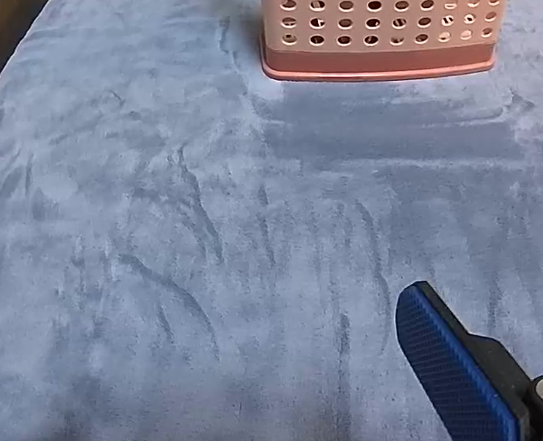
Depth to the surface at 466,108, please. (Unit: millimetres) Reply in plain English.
About 328 millimetres.
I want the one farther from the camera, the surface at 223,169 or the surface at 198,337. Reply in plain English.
I think the surface at 223,169.
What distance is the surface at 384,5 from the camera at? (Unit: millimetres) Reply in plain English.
Looks like 296 millimetres.
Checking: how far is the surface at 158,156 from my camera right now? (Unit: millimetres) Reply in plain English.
The camera is 306 millimetres from the surface at 158,156.
